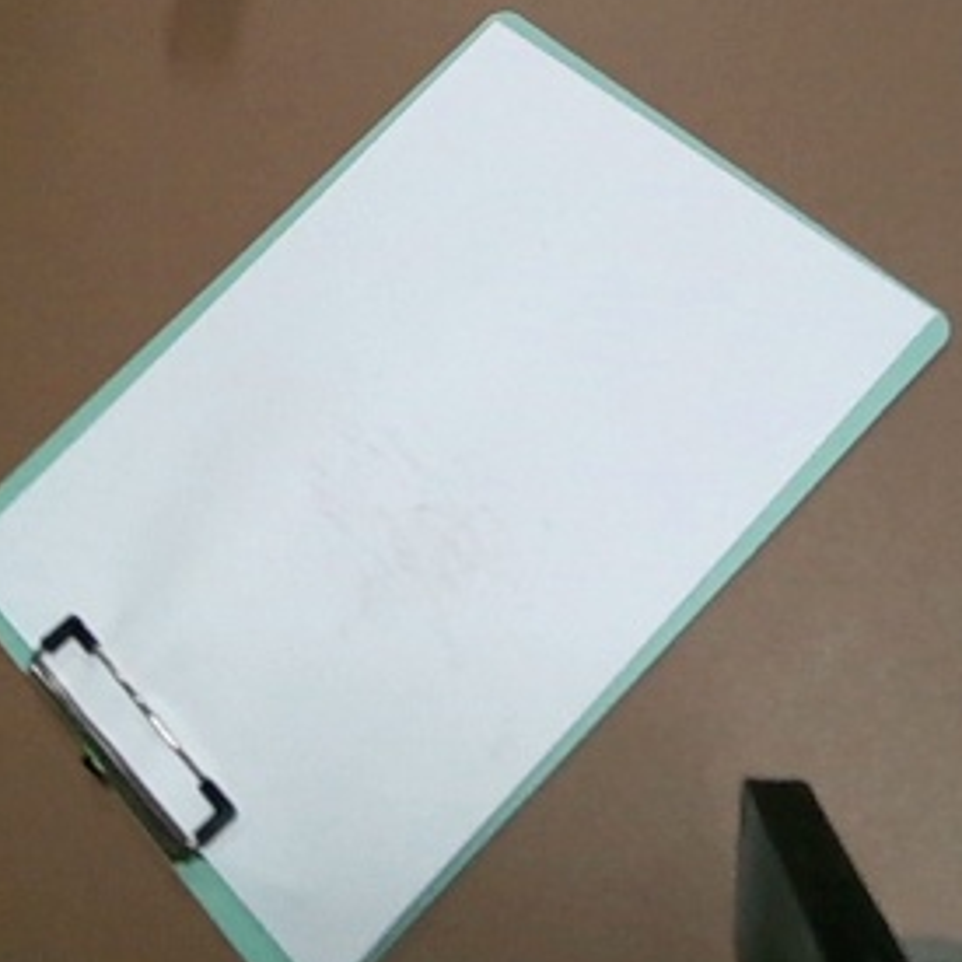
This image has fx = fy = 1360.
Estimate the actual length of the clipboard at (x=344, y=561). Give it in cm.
30.7

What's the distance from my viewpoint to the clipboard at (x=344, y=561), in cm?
46.9

